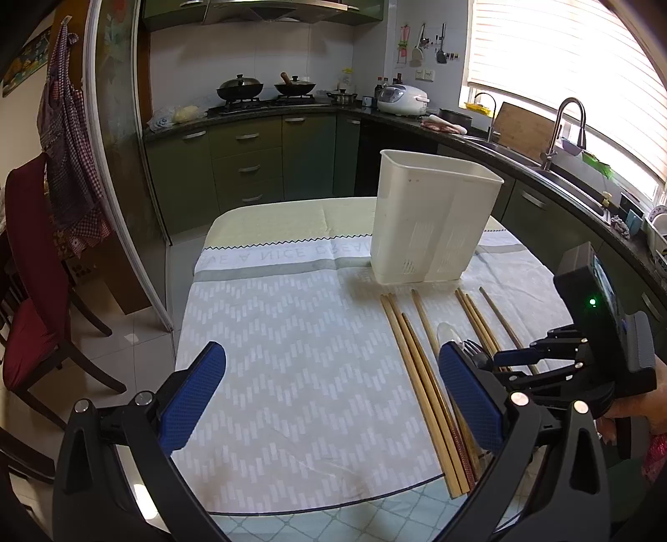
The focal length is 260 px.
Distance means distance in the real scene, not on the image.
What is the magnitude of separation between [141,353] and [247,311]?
1.088 meters

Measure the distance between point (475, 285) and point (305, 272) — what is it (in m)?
0.245

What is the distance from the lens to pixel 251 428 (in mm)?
187

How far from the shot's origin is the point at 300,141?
5.118 ft

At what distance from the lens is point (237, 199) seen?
1.613m

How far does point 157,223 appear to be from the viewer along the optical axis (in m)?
1.346

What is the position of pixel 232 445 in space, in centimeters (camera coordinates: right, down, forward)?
(-8.5, 14.8, 17.2)

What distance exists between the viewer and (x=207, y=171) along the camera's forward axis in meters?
1.376

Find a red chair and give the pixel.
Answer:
(29,271)

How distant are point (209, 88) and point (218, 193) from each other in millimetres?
895

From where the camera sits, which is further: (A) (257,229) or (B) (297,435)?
(A) (257,229)

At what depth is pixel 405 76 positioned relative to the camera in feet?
4.845

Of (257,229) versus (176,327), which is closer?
(257,229)

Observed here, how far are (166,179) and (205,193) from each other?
0.283 meters

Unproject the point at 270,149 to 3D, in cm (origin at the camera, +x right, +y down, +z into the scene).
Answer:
(-39.3, -80.3, 149.4)

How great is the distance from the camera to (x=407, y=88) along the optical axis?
1.220 meters

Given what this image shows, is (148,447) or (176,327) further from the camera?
(176,327)

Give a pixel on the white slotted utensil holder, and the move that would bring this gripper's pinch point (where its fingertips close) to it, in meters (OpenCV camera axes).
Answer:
(433, 220), offset (0.112, -0.092, 0.131)

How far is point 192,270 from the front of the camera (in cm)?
137.9
